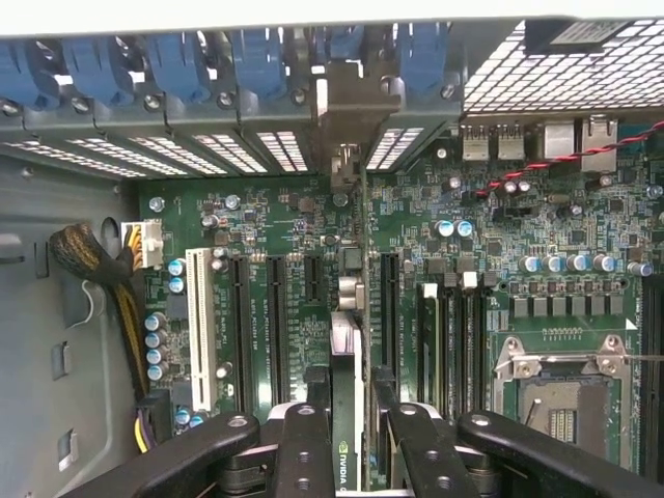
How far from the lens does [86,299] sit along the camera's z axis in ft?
0.587

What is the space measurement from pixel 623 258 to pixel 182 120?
232 millimetres

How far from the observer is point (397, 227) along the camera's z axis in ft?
0.727

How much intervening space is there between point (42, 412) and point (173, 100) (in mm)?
133

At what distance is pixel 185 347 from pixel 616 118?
247 mm

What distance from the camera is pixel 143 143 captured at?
0.442 ft

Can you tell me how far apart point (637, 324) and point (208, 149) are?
239 millimetres

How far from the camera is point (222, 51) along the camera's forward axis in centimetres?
10.9

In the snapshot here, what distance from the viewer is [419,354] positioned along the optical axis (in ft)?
0.733

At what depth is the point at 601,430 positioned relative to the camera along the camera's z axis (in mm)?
225

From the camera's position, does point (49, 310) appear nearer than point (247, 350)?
Yes

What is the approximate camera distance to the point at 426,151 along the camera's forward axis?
21.6 centimetres

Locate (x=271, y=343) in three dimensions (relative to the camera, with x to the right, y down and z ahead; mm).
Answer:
(-33, 49, 225)

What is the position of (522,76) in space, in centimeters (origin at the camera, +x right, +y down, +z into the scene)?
(6.7, -6.2, 14.2)

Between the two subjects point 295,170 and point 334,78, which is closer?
point 334,78

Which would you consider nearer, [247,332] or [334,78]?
[334,78]

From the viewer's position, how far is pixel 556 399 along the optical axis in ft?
0.734
